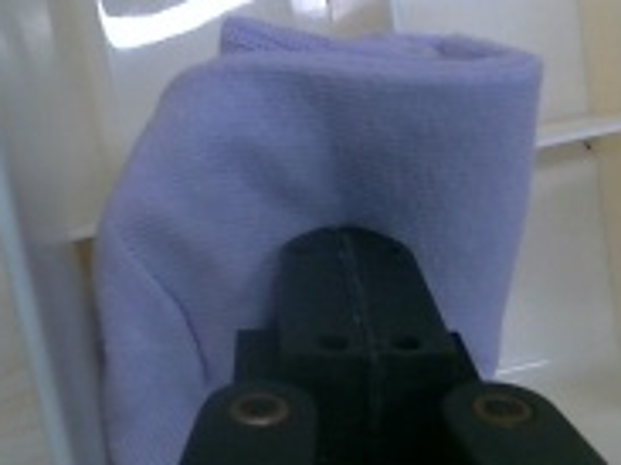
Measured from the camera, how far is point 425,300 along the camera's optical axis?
0.087 meters

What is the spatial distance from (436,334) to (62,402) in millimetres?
47

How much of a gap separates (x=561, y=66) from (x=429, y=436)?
120 mm

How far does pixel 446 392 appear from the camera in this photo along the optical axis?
7.8cm

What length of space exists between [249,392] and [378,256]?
0.028 m

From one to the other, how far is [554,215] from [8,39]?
127 mm

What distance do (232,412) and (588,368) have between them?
0.438 ft

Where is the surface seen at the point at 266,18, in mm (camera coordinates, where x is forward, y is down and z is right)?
(161, -47, -10)

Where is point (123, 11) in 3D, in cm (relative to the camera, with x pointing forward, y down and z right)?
(15.5, -4.7, -4.0)

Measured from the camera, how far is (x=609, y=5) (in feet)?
0.524

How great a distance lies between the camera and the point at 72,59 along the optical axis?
147 mm

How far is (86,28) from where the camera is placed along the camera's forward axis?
154 mm

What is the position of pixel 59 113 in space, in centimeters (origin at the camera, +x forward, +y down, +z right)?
(12.2, -2.0, -4.2)

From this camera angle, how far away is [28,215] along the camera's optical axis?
0.304 feet

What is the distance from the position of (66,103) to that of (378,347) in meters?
0.082

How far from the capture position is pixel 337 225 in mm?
98

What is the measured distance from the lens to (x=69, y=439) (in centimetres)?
9.0

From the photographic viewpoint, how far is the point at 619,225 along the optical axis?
0.564 feet
